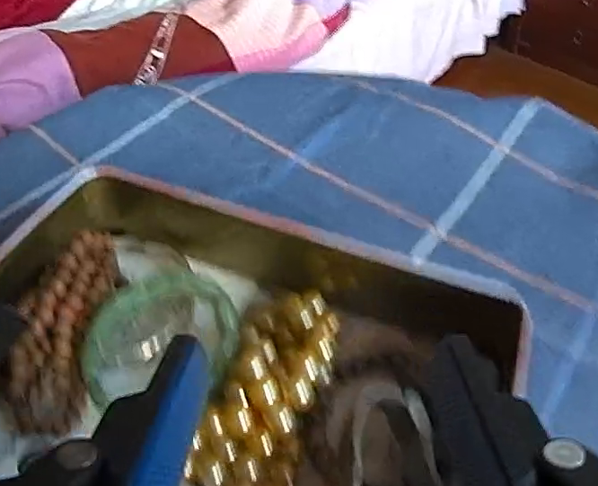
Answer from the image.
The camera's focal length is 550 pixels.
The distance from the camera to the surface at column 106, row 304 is 20.7 cm.
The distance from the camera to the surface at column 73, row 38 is 54.0 cm.
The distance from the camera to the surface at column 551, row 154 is 32.5 cm.
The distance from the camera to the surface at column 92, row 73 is 52.4 cm.
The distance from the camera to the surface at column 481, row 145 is 32.6 cm.
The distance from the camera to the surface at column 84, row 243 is 22.5 cm.
